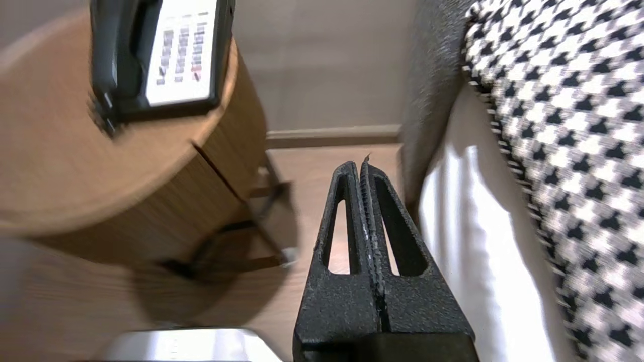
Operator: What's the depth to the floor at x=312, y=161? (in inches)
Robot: 42.0 in.
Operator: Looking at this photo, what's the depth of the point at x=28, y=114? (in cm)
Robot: 44.0 cm.
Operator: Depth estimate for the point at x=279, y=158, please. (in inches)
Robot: 43.1 in.
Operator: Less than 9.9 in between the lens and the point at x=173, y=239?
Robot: No.
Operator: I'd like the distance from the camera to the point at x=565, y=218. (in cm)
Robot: 23.3 cm.
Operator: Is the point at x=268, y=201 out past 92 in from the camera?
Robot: No.
